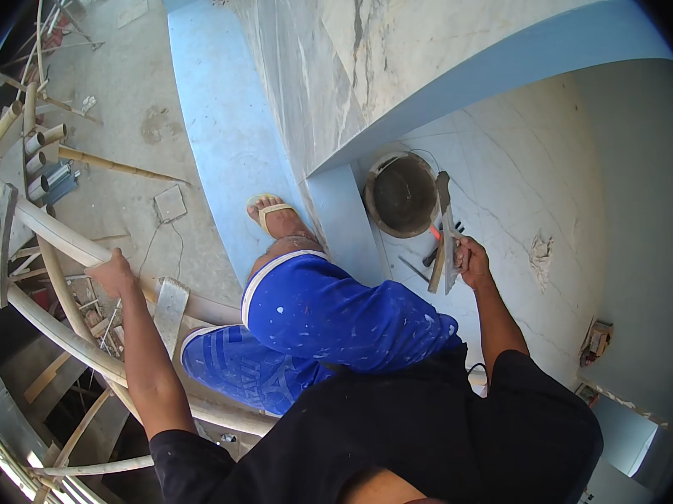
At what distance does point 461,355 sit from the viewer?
452 mm

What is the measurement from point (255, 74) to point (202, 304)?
2.321 feet

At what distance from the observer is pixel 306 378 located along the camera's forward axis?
481mm

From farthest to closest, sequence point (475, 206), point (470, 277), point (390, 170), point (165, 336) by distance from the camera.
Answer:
point (475, 206) > point (390, 170) > point (470, 277) > point (165, 336)

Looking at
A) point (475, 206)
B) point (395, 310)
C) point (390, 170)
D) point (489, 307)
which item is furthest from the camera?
point (475, 206)

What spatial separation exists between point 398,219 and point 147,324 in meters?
0.776

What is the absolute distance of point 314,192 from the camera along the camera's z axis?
2.061ft

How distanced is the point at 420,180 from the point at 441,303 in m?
0.548

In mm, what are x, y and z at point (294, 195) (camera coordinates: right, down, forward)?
(-126, -170, 763)

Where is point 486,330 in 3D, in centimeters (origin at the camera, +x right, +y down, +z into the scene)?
(31.4, 16.0, 46.0)

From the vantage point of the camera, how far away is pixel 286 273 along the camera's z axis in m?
0.313

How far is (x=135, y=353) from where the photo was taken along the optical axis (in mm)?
298

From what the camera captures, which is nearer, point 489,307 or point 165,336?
point 165,336

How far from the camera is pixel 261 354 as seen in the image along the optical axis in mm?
458

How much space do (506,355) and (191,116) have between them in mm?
992

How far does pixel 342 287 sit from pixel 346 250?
334 millimetres

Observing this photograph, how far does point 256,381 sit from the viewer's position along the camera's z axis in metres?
0.432

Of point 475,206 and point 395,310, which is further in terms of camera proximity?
point 475,206

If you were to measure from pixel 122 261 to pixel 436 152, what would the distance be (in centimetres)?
105.6

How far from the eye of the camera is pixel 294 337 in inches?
11.54

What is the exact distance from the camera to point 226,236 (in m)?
0.724

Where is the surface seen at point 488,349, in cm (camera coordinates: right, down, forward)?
(30.9, 19.4, 43.2)

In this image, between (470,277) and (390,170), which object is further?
(390,170)
